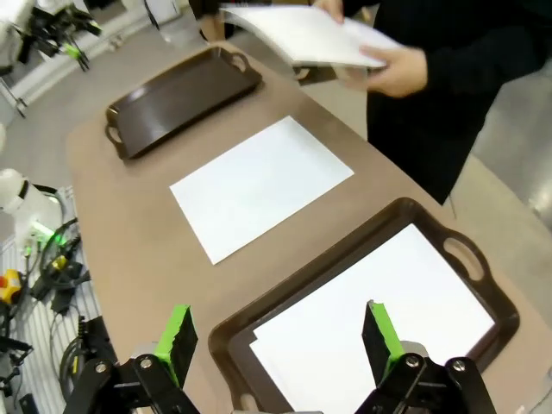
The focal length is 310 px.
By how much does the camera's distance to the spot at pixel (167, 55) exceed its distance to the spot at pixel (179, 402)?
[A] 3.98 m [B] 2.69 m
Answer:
B
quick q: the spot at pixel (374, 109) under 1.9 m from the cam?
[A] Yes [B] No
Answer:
A
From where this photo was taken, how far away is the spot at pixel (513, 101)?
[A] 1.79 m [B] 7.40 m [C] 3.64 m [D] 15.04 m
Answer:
A
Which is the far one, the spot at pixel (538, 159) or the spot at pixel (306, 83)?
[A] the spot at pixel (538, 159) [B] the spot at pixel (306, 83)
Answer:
B
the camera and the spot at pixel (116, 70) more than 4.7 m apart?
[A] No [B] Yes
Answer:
A
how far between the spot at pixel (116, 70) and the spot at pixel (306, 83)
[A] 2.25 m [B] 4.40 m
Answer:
A
